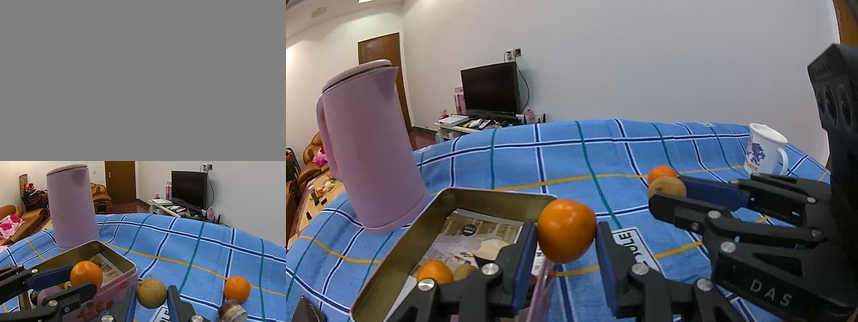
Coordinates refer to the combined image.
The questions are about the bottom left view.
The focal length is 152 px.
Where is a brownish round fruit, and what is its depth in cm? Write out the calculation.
Pixel: (151, 292)
Edge pixels: (136, 293), (167, 293)
Size in the image = 167 - 136 = 31 px
True size ≈ 2.3 cm
Distance from the camera = focal length · true size / size in the image = 152 · 2.3 / 31 = 11.3 cm
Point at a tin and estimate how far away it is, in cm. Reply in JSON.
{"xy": [121, 257], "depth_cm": 26.2}
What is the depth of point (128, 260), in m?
0.249
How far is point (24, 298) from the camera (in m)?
0.207
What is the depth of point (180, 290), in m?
0.249
